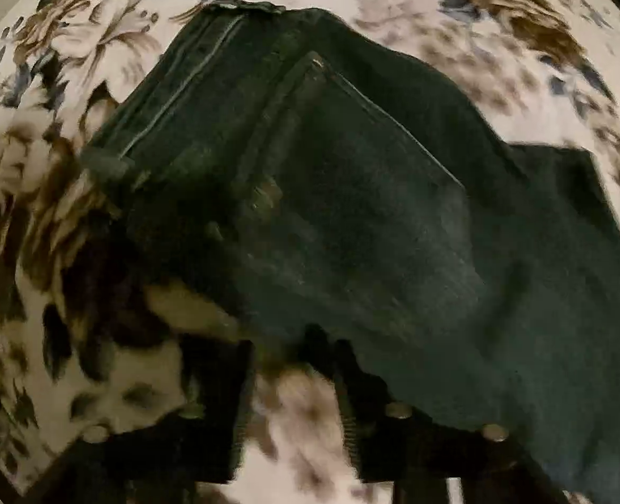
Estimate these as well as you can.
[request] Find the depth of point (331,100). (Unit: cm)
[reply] 14.1
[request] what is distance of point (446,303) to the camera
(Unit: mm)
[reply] 142
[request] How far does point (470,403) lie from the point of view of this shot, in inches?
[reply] 5.5
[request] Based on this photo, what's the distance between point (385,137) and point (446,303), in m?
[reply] 0.083
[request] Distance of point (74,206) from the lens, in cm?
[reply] 16.7
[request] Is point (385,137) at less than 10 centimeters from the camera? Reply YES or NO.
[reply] NO
